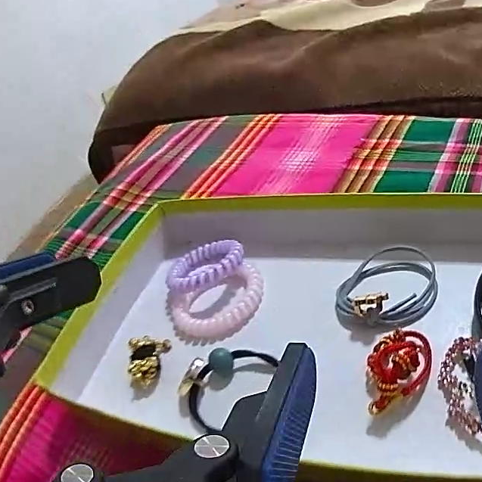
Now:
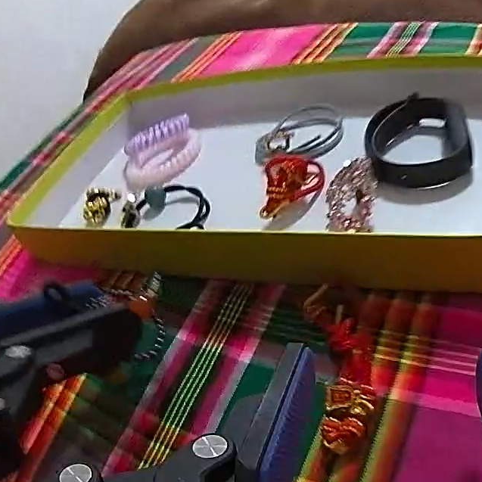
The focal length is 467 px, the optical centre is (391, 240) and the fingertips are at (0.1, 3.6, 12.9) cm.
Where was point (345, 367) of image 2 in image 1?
out of view
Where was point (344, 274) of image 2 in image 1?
out of view
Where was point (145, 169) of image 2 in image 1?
[198, 314]
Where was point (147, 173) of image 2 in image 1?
[203, 323]
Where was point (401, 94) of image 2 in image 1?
out of view
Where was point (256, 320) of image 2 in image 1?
out of view
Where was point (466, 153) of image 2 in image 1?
out of view
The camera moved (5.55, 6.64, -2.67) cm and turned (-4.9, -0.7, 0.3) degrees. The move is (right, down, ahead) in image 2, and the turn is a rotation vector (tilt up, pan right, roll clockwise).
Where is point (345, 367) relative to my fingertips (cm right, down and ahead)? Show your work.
In image 1: out of view, so can't triangulate
Depth ≈ 16.4 cm
Right of the camera ≈ -1.7 cm
Down from the camera ≈ 4.6 cm
From the fingertips = (right, down, depth) - fingertips = (-1.7, 4.6, 16.4) - (0.1, 3.6, 12.9) = (-1.8, 1.0, 3.5) cm
Between the fingers? no
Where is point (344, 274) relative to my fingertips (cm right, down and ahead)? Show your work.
In image 1: out of view, so can't triangulate
Depth ≈ 18.2 cm
Right of the camera = (x - centre x) * depth / focal length = (344 - 391) * 18.2 / 467 = -1.8 cm
Down from the camera = (y - centre y) * depth / focal length = (274 - 240) * 18.2 / 467 = 1.3 cm
From the fingertips = (right, down, depth) - fingertips = (-1.8, 1.3, 18.2) - (0.1, 3.6, 12.9) = (-1.9, -2.3, 5.3) cm
Between the fingers? no
